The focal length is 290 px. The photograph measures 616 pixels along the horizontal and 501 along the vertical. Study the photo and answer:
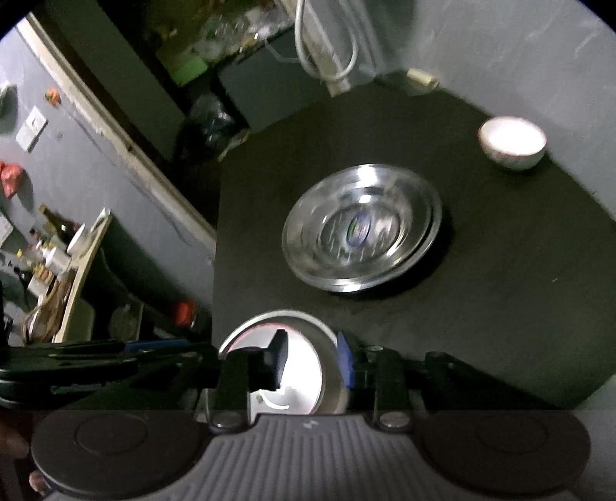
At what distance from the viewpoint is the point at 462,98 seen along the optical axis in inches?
15.36

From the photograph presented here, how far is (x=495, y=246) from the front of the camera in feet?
0.759

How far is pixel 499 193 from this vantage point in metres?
0.260

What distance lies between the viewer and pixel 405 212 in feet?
0.914

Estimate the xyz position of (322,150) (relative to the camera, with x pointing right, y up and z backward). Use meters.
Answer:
(0.017, 0.196, -0.452)

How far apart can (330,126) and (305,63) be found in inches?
11.62

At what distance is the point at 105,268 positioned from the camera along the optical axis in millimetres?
921

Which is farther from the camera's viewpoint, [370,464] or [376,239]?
[376,239]

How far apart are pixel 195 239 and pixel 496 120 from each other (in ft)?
3.637

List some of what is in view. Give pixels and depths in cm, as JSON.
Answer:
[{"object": "steel plates", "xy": [362, 227], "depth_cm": 30.6}]

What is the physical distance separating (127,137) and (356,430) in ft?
3.603

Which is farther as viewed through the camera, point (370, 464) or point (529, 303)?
point (529, 303)

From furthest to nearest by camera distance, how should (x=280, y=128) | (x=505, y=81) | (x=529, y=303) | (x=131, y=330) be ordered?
(x=131, y=330)
(x=280, y=128)
(x=505, y=81)
(x=529, y=303)

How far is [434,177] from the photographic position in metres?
0.313

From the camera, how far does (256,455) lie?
0.044 meters

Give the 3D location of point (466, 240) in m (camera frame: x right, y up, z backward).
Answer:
(0.151, 0.026, -0.249)

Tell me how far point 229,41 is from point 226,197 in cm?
172.6

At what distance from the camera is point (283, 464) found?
4.2cm
